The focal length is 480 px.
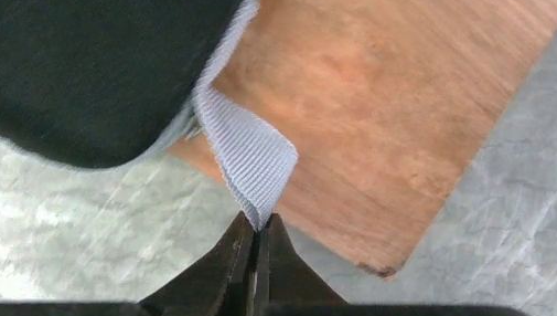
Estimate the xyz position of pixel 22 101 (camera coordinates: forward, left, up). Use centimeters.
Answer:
(10.1, 5.4, 1.2)

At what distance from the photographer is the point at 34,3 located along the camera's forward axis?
3.87 inches

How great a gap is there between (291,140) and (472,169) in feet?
0.250

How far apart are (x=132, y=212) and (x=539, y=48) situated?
0.153 meters

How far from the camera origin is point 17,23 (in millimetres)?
98

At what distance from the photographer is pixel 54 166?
0.509 ft

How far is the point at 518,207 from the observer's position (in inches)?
7.47

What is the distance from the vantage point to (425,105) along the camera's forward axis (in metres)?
0.163

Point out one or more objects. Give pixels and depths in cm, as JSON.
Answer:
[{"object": "brown wooden board", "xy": [419, 64], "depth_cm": 16.1}]

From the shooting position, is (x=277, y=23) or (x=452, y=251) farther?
(x=452, y=251)

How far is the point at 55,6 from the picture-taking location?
0.099 metres

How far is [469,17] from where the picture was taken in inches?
6.39

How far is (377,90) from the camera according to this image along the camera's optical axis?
0.159 meters

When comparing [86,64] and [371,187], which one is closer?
[86,64]

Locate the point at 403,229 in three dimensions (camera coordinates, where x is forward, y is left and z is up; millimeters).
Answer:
(167, -44, -25)

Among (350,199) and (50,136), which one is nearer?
(50,136)

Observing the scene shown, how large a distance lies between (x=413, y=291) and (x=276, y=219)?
83mm

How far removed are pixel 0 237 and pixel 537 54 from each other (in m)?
0.193
